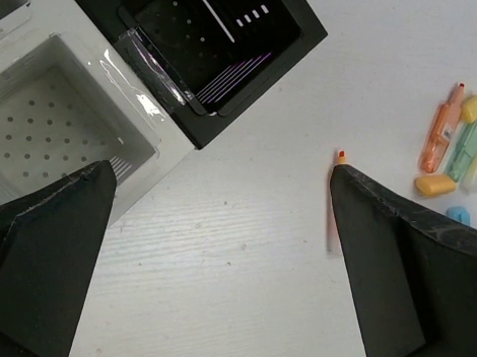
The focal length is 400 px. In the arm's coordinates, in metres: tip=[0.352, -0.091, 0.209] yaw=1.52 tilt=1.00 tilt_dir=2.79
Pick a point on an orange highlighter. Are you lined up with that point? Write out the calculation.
Orange highlighter: at (447, 121)
Going straight down, the gripper lands at: (174, 164)
Gap right in the picture ≈ 0.348 m
Gap up in the picture ≈ 0.039 m
Picture right, in the arm's axes = (cos(yaw), sin(yaw)) = (cos(1.52), sin(1.52)) = (0.051, 0.999)
Picture up, in the arm's axes = (-sin(yaw), cos(yaw)) = (-0.999, 0.051)
Move = gap right × picture right + gap up × picture up = 0.348 × (0.051, 0.999) + 0.039 × (-0.999, 0.051) = (-0.021, 0.350) m
New position = tip + move = (0.352, -0.091) + (-0.021, 0.350) = (0.331, 0.259) m
Length of the move = √((-0.021)² + 0.350²) = 0.351 m
Lined up (within 0.02 m)? 0.351 ≥ 0.02, so no
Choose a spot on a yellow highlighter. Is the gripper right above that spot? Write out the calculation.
Yellow highlighter: at (476, 174)
Going straight down, the gripper lands at: (174, 164)
Gap right in the picture ≈ 0.403 m
Gap up in the picture ≈ -0.024 m
Picture right, in the arm's axes = (cos(yaw), sin(yaw)) = (cos(1.52), sin(1.52)) = (0.051, 0.999)
Picture up, in the arm's axes = (-sin(yaw), cos(yaw)) = (-0.999, 0.051)
Move = gap right × picture right + gap up × picture up = 0.403 × (0.051, 0.999) + (-0.024) × (-0.999, 0.051) = (0.045, 0.401) m
New position = tip + move = (0.352, -0.091) + (0.045, 0.401) = (0.397, 0.310) m
Length of the move = √(0.045² + 0.401²) = 0.404 m
Lined up (within 0.02 m)? 0.404 ≥ 0.02, so no
